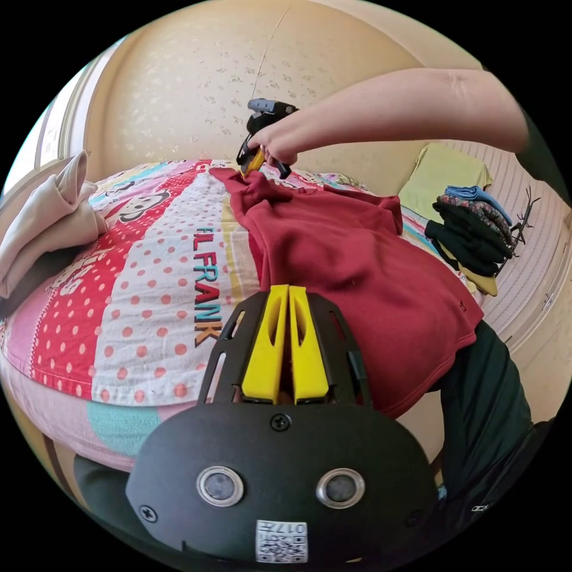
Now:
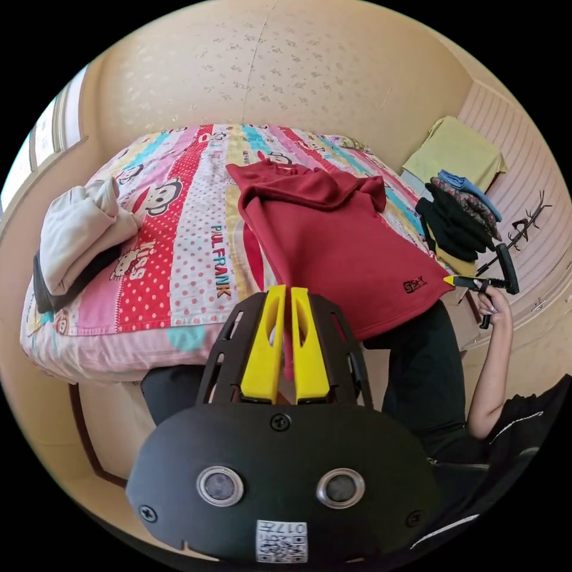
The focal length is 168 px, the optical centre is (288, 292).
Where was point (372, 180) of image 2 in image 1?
[389, 199]
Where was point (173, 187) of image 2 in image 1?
[159, 197]
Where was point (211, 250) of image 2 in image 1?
[191, 252]
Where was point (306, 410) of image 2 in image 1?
on the gripper
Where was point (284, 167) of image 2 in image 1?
[290, 189]
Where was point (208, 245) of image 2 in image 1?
[186, 249]
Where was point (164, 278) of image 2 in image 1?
[100, 298]
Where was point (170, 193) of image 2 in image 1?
[153, 201]
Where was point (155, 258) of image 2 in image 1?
[101, 267]
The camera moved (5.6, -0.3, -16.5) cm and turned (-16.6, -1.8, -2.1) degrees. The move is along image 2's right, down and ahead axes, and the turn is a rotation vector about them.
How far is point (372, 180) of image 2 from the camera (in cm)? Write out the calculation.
In image 1: (389, 199)
Lens distortion: too large to triangulate
Estimated depth ≈ 53.0 cm
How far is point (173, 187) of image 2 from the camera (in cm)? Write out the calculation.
In image 1: (159, 197)
Lens distortion: too large to triangulate
Estimated depth ≈ 40.6 cm
